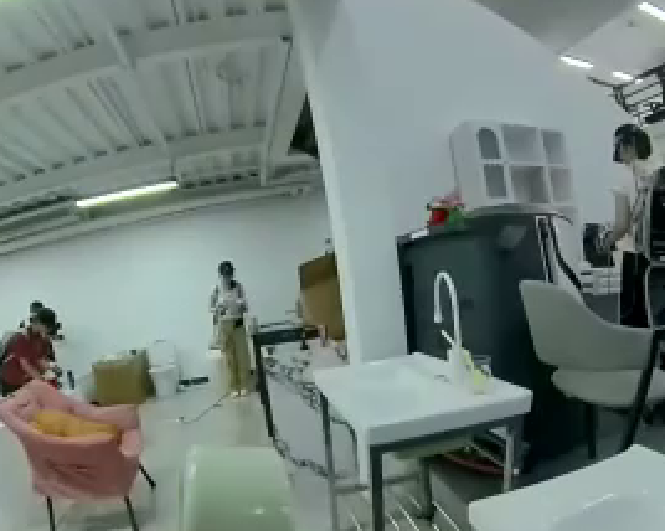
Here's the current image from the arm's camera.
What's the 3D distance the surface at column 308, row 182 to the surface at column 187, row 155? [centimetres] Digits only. 172.8
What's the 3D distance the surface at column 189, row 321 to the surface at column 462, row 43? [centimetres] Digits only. 418.1
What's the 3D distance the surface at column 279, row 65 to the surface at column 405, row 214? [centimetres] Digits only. 140.3
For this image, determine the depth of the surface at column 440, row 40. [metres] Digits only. 3.064
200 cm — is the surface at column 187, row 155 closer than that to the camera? No.
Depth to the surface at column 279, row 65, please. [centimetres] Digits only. 270.9
